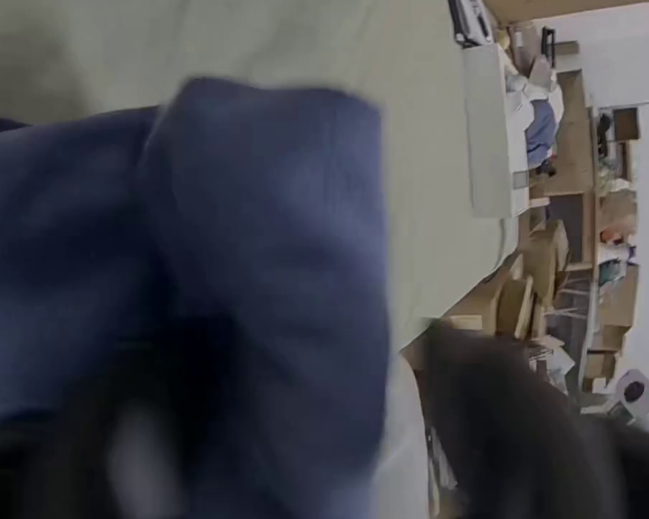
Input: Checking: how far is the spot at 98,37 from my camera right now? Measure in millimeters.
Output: 139 millimeters
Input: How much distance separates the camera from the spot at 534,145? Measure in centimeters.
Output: 97.0 centimeters
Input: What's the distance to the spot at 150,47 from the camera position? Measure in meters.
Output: 0.161 meters
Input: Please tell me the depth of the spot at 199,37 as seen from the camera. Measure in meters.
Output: 0.183 meters
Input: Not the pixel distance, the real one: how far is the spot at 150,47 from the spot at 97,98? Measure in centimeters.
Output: 3.9 centimeters
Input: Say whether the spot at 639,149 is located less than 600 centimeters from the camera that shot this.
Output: yes
